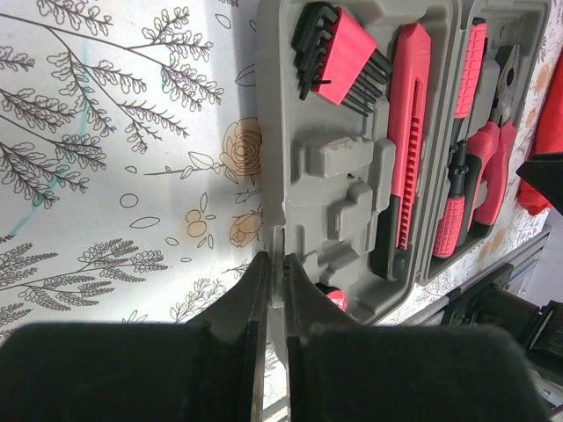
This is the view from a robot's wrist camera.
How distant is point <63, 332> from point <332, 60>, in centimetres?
about 14.5 cm
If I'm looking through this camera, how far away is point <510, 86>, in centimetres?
about 25.3 cm
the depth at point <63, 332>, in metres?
about 0.033 m
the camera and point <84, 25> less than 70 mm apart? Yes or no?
no
